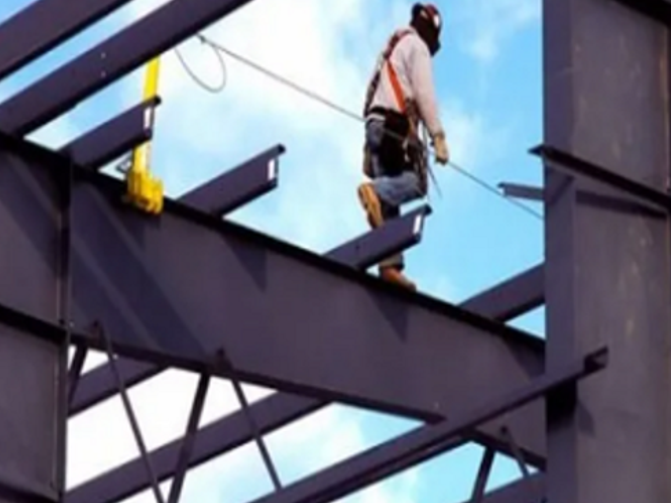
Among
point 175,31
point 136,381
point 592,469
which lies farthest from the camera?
point 136,381

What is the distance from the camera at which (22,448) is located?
19744mm

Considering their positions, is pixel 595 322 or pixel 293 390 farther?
pixel 293 390

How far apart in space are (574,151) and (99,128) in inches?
204

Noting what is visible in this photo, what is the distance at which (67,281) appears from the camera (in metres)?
20.0

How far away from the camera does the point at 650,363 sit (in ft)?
52.3

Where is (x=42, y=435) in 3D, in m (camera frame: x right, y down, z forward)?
(-1.62, 1.02, 19.84)

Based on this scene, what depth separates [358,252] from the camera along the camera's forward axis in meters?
22.5

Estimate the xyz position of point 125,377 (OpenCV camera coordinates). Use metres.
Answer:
(-1.46, 0.88, 24.95)

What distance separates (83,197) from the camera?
66.3 ft

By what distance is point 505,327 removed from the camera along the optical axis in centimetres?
2158

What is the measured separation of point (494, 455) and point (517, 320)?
478cm

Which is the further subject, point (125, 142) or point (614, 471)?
point (125, 142)

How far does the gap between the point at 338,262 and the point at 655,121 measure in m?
4.95

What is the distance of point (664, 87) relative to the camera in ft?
53.7

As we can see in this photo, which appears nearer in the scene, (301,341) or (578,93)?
(578,93)

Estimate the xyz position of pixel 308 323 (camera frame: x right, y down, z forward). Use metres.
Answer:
(-0.16, 0.42, 20.74)

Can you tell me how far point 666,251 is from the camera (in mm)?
16210

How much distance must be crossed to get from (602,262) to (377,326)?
5.28 m

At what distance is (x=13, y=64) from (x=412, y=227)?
3.65 metres

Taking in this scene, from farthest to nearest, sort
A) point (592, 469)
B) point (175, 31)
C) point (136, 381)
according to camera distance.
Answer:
point (136, 381)
point (175, 31)
point (592, 469)

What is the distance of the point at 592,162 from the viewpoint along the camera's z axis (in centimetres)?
1583

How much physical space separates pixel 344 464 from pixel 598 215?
213 cm
